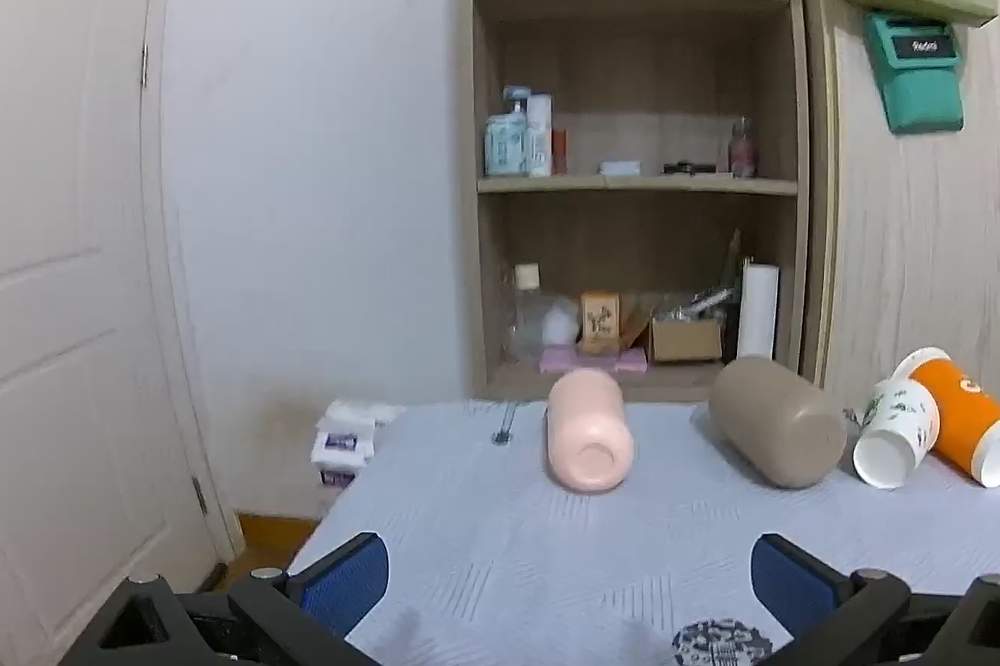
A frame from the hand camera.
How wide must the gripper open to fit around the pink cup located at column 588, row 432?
The true width of the pink cup located at column 588, row 432 is 5.5 cm.
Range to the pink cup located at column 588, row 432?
The scene depth at the pink cup located at column 588, row 432 is 38.1 cm.
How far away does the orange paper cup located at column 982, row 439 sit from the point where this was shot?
From the look of it, the orange paper cup located at column 982, row 439 is 36.8 cm from the camera.
